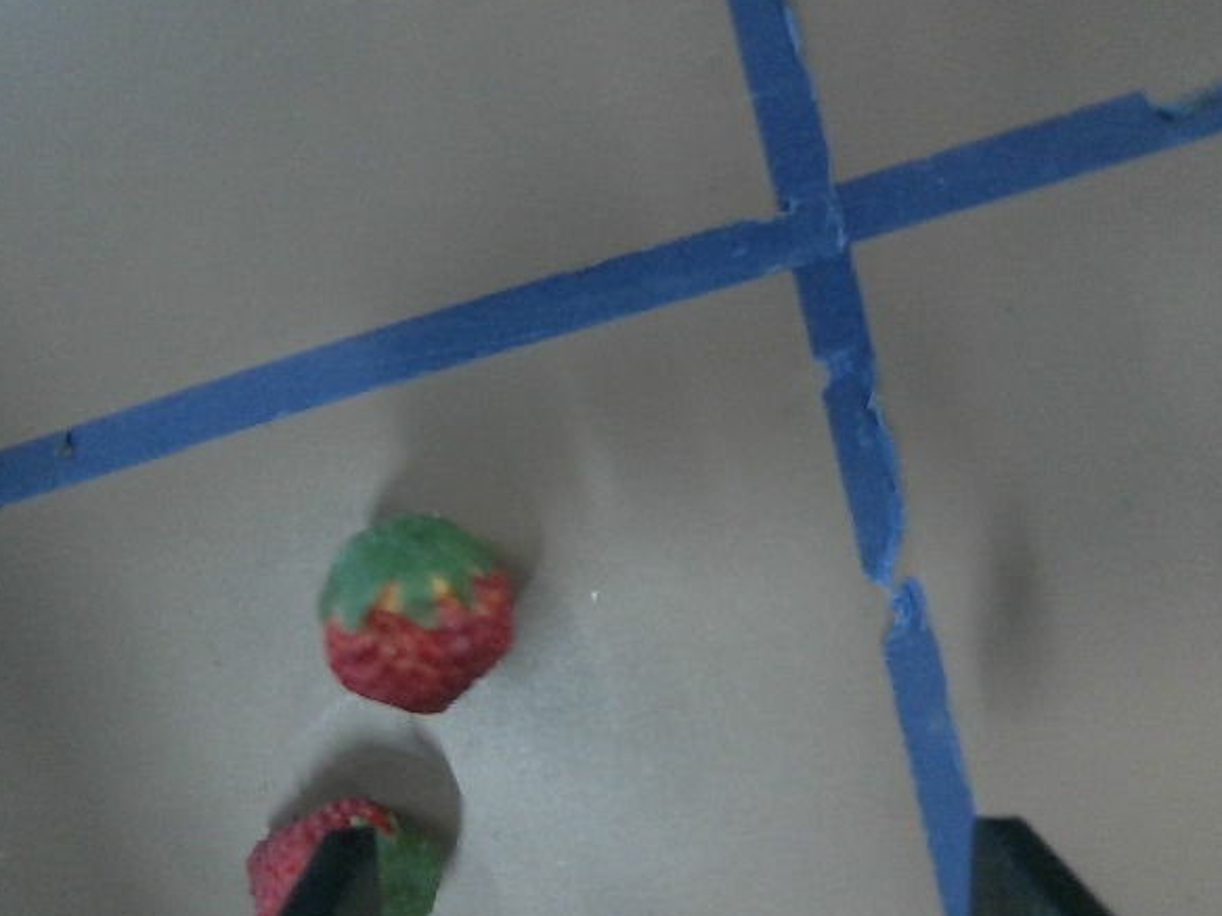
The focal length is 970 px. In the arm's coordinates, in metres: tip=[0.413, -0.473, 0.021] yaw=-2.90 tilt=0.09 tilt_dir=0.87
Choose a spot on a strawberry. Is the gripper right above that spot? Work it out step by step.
Strawberry: at (416, 598)
Going straight down, the gripper lands at: (669, 780)
Error right in the image ≈ -0.041 m
Error up in the image ≈ 0.041 m
Image right, in the arm's axes = (cos(yaw), sin(yaw)) = (cos(-2.90), sin(-2.90)) = (-0.971, -0.239)
Image up, in the arm's axes = (-sin(yaw), cos(yaw)) = (0.239, -0.971)
Move = error right * image right + error up * image up = -0.041 * (-0.971, -0.239) + 0.041 * (0.239, -0.971) = (0.050, -0.030) m
New position = tip + move = (0.413, -0.473) + (0.050, -0.030) = (0.463, -0.503) m
Distance to move = sqrt(0.050^2 + (-0.030)^2) = 0.058 m
Lined up (within 0.02 m)? 0.058 >= 0.02, so no
